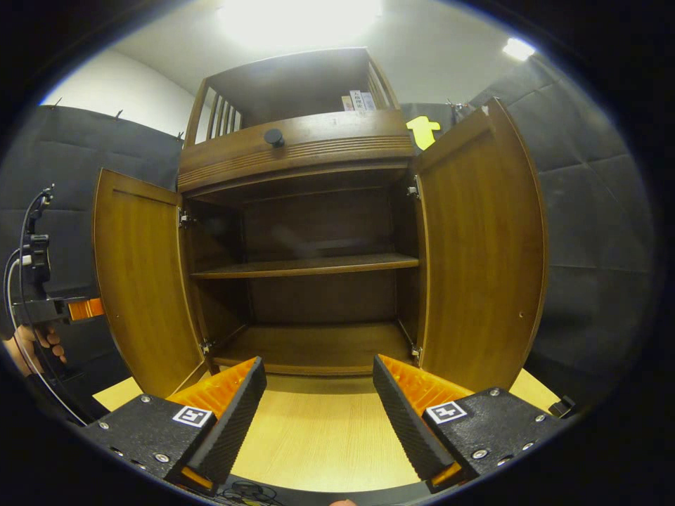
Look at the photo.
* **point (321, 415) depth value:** 15.4 in
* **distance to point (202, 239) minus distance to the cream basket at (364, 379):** not found
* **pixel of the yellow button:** no yellow button in this image
